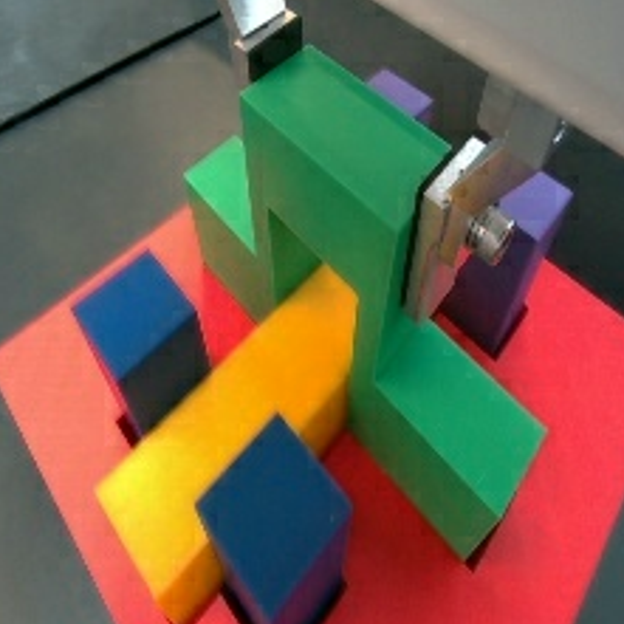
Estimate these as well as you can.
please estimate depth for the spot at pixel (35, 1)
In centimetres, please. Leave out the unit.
37.8
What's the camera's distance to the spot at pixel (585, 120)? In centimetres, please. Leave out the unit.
5.9
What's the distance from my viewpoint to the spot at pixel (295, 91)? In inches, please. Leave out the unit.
5.0
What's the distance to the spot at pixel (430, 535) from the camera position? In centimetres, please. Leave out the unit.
16.5
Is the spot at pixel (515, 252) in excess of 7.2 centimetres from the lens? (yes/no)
yes
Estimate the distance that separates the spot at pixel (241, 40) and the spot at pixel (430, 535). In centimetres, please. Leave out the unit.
14.4
